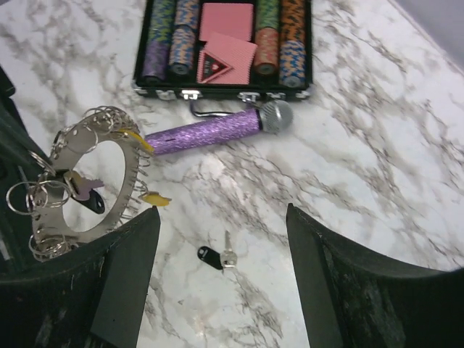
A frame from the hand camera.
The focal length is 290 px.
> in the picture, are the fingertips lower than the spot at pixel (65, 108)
Yes.
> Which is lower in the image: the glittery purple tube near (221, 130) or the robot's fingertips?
In the image, the robot's fingertips appear lower than the glittery purple tube near (221, 130).
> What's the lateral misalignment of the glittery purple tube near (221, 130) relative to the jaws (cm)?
It's 1.1 cm left.
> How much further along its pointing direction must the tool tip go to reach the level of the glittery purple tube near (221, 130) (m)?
Roughly 0.259 m ahead of the tips.
